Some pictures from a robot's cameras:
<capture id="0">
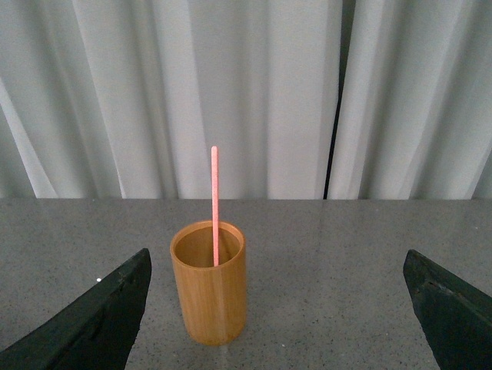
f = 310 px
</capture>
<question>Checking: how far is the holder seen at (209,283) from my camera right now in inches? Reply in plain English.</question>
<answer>Approximately 12.1in.</answer>
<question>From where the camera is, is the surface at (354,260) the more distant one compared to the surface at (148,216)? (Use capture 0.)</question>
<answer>No</answer>
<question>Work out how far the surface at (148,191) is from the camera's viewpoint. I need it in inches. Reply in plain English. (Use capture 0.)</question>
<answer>Its depth is about 25.8in.</answer>
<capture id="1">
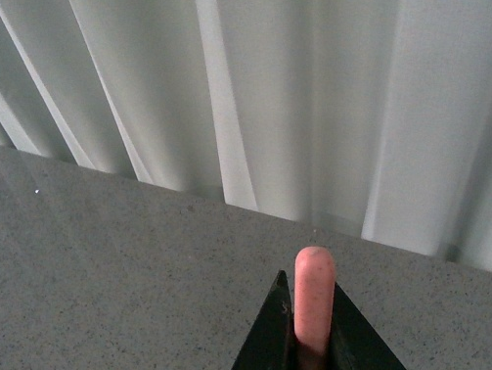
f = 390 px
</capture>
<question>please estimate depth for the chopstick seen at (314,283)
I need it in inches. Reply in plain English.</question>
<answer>The chopstick seen at (314,283) sits about 2.9in away.</answer>
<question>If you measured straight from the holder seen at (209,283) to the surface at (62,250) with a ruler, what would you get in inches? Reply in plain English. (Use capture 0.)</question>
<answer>I'd say 13.6in.</answer>
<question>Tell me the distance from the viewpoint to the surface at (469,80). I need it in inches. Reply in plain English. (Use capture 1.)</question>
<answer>I'd say 11.9in.</answer>
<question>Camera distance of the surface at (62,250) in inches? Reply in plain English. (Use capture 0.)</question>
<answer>The surface at (62,250) sits about 20.3in away.</answer>
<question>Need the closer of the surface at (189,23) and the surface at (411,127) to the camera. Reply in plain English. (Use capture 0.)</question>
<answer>The surface at (189,23) is the nearer one.</answer>
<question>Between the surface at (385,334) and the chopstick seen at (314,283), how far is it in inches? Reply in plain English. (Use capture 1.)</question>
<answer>About 13.3in.</answer>
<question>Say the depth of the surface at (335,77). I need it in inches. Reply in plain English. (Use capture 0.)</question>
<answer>It's about 21.1in away.</answer>
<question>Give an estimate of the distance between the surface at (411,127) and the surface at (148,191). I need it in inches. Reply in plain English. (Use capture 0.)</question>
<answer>About 21.3in.</answer>
